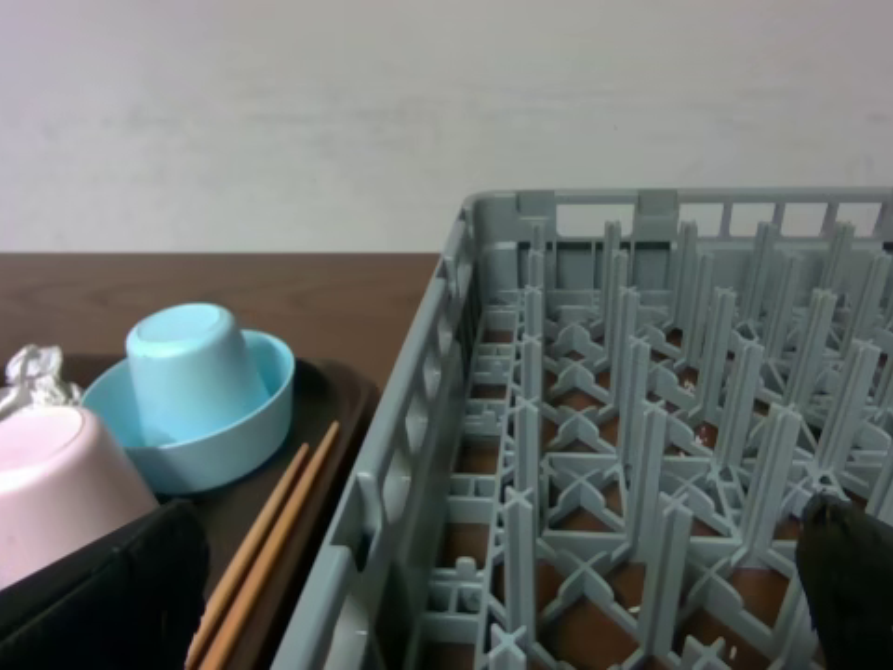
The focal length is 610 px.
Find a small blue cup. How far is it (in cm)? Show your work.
Position in the image: (194, 373)
Edges: (161, 310), (213, 432)
Span in the image = √((213 − 161)² + (432 − 310)²) = 133 px
Real span ≈ 7.3 cm
Distance from the camera = focal length × real span / span in the image = 610 × 7.3 / 133 = 33.5 cm
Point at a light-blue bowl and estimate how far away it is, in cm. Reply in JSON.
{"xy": [190, 466], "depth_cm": 32.7}
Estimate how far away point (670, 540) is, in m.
0.208
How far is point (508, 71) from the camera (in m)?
0.516
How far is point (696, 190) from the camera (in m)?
0.450
